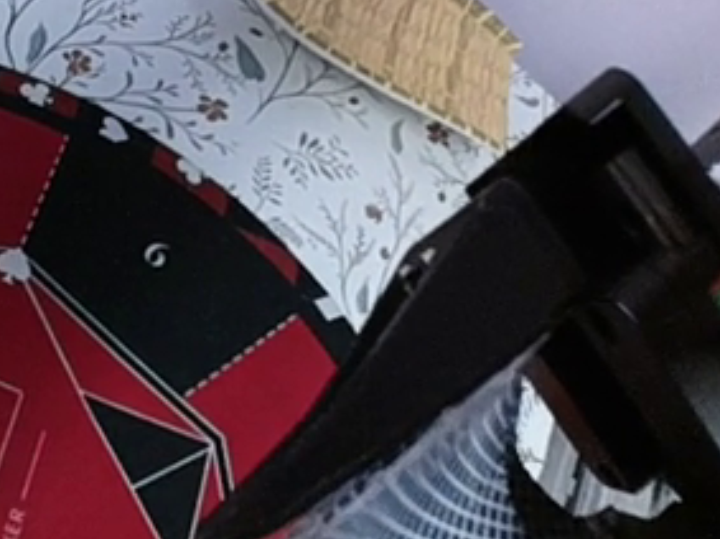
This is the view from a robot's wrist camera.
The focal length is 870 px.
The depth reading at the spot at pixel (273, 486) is 5.3 inches.
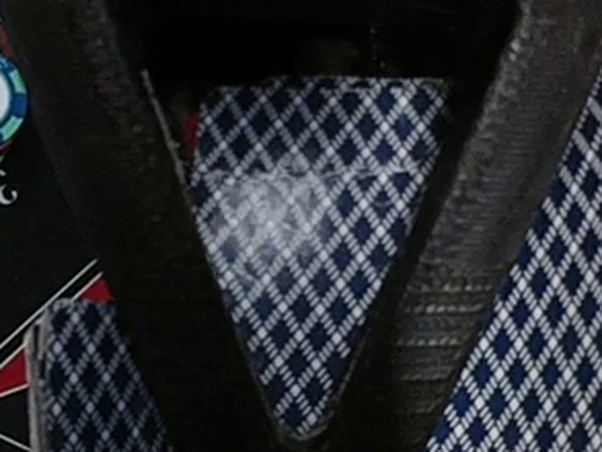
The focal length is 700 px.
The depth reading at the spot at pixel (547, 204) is 2.6 inches.
